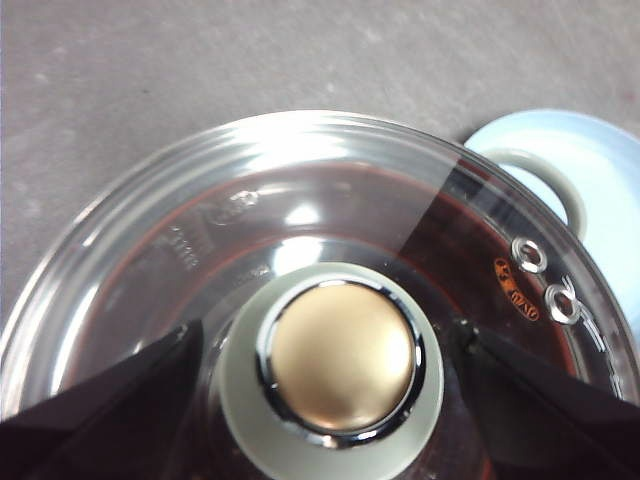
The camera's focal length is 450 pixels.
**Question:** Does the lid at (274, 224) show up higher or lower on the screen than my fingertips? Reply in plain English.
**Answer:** In the 2D image, the lid at (274, 224) appears higher than the fingertips.

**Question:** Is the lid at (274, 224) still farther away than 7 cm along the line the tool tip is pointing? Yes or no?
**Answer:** Yes

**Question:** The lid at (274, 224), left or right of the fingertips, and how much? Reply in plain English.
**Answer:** 2.8 cm left.

